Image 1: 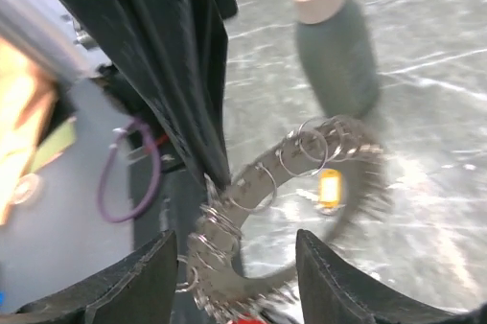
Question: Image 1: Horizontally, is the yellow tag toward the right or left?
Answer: right

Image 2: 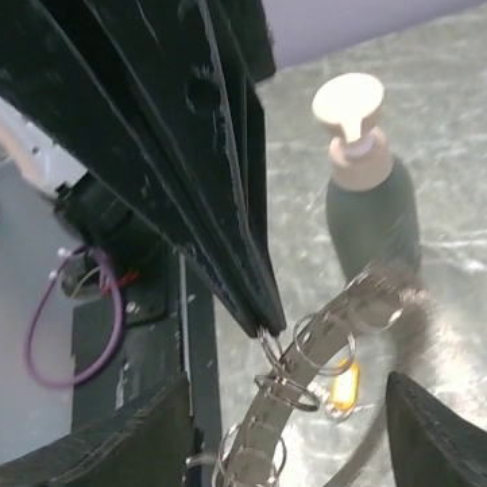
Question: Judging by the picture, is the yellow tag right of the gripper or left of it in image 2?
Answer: right

